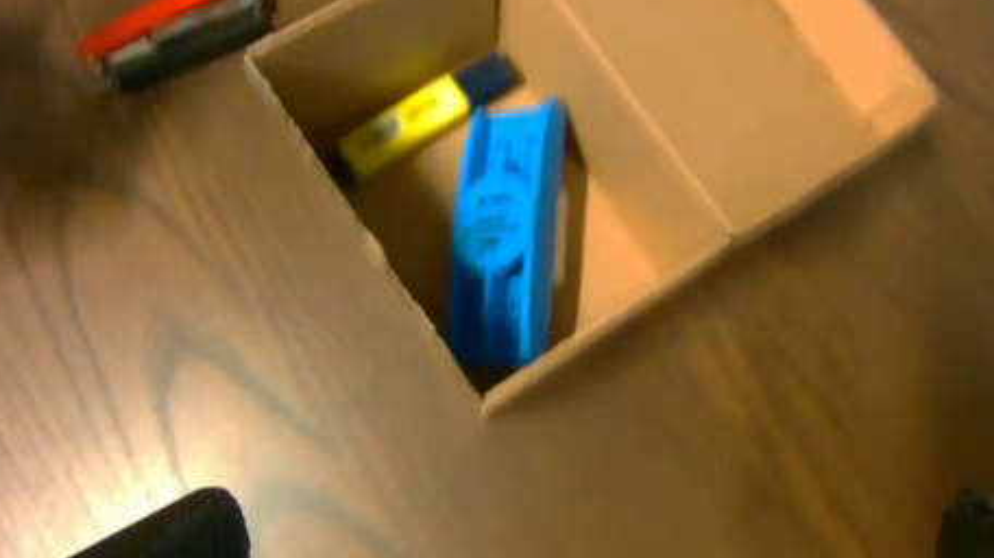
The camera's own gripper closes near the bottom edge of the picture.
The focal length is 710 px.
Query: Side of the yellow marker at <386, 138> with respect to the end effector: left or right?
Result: left
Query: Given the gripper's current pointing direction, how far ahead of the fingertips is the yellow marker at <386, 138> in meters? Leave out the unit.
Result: 0.33
